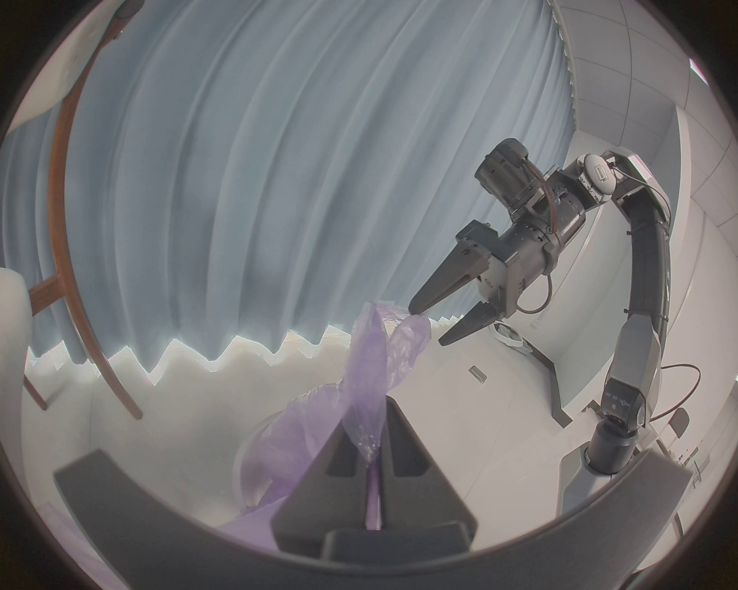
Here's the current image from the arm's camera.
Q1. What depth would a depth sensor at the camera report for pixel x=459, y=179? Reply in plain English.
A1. Looking through the camera, pixel x=459, y=179 is about 28.2 inches away.

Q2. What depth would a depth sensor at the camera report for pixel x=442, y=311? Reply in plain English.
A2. Looking through the camera, pixel x=442, y=311 is about 54.4 inches away.

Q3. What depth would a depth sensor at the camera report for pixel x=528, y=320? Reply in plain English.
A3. Looking through the camera, pixel x=528, y=320 is about 73.6 inches away.

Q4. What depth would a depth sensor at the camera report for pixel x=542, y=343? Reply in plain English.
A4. Looking through the camera, pixel x=542, y=343 is about 69.1 inches away.

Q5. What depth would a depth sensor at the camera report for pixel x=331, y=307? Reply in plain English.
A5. Looking through the camera, pixel x=331, y=307 is about 26.2 inches away.

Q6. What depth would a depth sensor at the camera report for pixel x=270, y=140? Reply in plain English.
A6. Looking through the camera, pixel x=270, y=140 is about 13.8 inches away.

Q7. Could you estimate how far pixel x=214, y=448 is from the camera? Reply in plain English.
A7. The z-distance from the camera to pixel x=214, y=448 is 12.5 inches.

